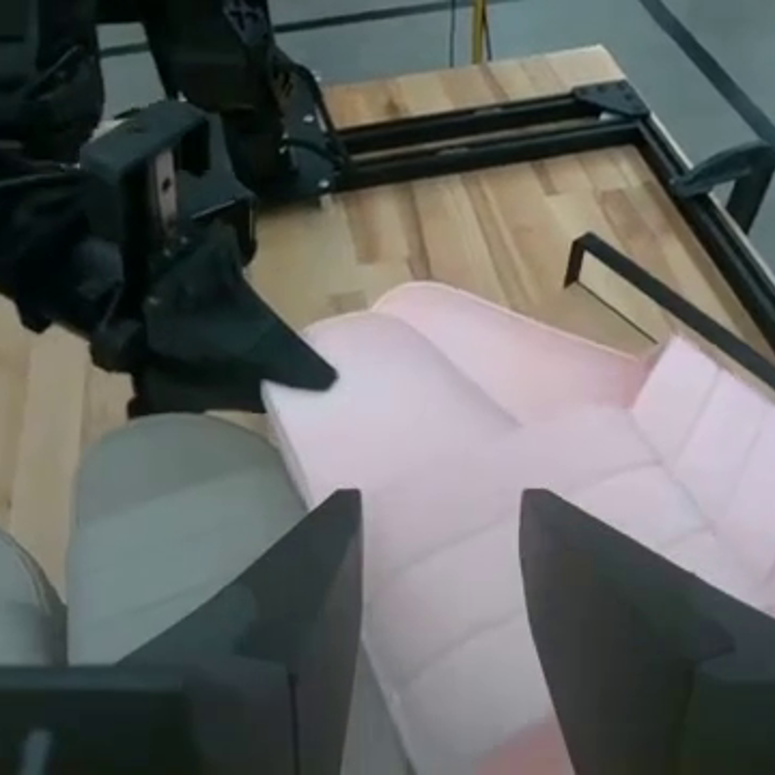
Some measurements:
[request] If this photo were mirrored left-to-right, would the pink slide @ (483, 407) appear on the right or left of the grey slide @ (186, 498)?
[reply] left
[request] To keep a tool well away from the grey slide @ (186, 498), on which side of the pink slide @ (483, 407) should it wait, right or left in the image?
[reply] right
